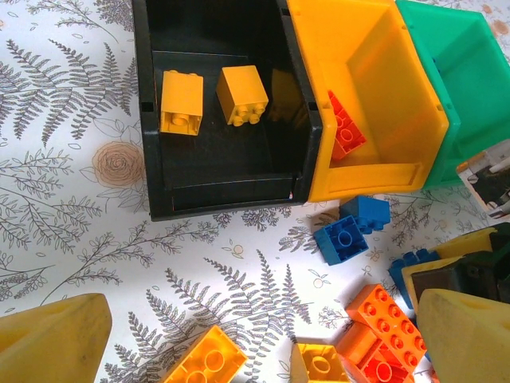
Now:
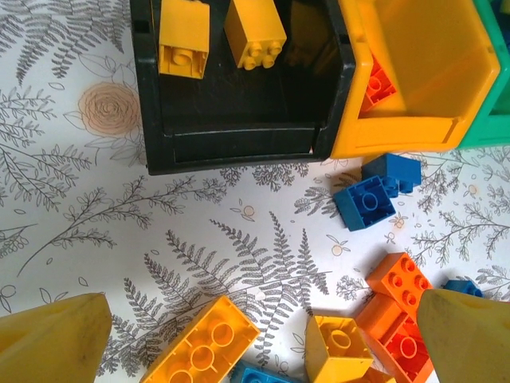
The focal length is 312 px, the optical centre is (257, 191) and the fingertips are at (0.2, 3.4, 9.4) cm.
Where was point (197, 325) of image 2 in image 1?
[191, 353]
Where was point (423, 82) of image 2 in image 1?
[390, 132]
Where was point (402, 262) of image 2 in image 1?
[376, 292]
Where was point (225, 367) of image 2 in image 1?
out of view
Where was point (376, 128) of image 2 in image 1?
[346, 175]
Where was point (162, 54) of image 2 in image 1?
[164, 118]
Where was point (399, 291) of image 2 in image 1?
[374, 320]
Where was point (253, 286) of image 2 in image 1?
[242, 317]
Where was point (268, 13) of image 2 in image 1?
[252, 80]
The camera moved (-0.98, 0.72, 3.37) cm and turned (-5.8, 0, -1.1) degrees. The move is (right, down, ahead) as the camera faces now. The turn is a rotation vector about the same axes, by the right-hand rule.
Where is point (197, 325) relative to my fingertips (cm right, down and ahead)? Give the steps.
In image 1: (191, 353)
Lens distortion: small
Corrected for the turn = (191, 353) rotated by (5.8, 0, 1.1) degrees = (191, 314)
Parallax in y = 314 - 325 = -11 px
Pixels from centre = 314 - 191 = 123 px
Depth = (focal length * move down - pixels from centre * move ahead) / parallax = (312 * 0.72 - 123 * 3.37) / (-11) = (224.64 - 414.51) / (-11) = -189.87 / (-11) = 17.3 cm
Right of the camera = (x - centre x) * depth / focal length = (197 - 257) * 17.3 / 312 = -3.3 cm
Down from the camera = (y - centre y) * depth / focal length = (325 - 191) * 17.3 / 312 = 7.4 cm
From the fingertips = (right, down, depth) - fingertips = (-3.3, 7.4, 17.3) - (0.2, 3.4, 9.4) = (-3.5, 4.0, 7.9) cm
Between the fingers? no
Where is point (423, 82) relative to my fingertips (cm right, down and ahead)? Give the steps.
In image 1: (390, 132)
Lens distortion: small
Corrected for the turn = (390, 132) rotated by (5.8, 0, 1.1) degrees = (395, 101)
Parallax in x = 395 - 423 = -28 px
Pixels from centre = 395 - 257 = 138 px
Depth = (focal length * move right - pixels from centre * move ahead) / parallax = (312 * (-0.98) - 138 * 3.37) / (-28) = (-305.76 - 465.06) / (-28) = -770.82 / (-28) = 27.5 cm
Right of the camera: about 14.8 cm
Down from the camera: about -9.8 cm
From the fingertips = (right, down, depth) - fingertips = (14.8, -9.8, 27.5) - (0.2, 3.4, 9.4) = (14.6, -13.2, 18.1) cm
Between the fingers? no
